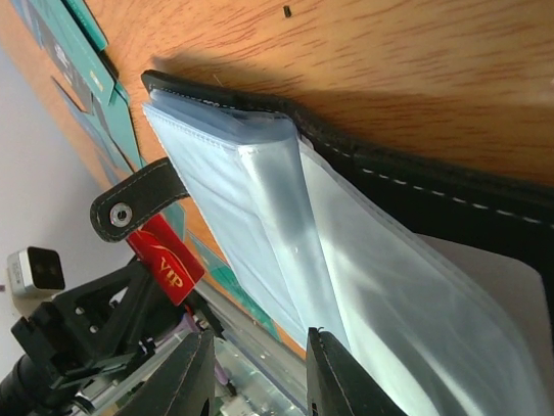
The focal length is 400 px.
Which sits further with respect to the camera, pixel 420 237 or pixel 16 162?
pixel 16 162

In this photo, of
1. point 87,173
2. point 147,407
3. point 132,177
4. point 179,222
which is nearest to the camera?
point 147,407

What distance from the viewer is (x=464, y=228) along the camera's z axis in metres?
0.06

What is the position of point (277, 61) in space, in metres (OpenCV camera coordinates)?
(0.000, -0.030, 0.083)

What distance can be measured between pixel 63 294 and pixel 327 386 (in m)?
0.32

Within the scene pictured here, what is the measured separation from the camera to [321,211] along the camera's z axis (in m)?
0.09

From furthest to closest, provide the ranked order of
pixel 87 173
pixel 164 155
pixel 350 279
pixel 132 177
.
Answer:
pixel 87 173 → pixel 164 155 → pixel 132 177 → pixel 350 279

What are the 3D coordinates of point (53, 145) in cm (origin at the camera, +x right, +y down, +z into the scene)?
(-38.6, -10.8, 67.3)

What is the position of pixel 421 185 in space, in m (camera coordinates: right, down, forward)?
(0.021, -0.003, 0.059)

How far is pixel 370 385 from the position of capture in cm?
6.7

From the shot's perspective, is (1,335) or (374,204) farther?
(1,335)

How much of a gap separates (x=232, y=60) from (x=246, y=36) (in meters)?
0.01

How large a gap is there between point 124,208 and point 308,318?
86 mm

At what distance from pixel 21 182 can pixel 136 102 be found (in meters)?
0.60

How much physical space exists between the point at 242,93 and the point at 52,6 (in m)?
0.14

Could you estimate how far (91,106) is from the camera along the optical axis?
0.26 metres

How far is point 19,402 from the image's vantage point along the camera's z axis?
0.32 meters

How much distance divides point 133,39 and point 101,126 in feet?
0.53

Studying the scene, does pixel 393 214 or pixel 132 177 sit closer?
pixel 393 214

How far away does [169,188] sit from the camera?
0.559ft

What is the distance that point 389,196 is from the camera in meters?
0.07

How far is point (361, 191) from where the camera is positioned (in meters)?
0.07

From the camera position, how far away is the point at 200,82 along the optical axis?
116mm
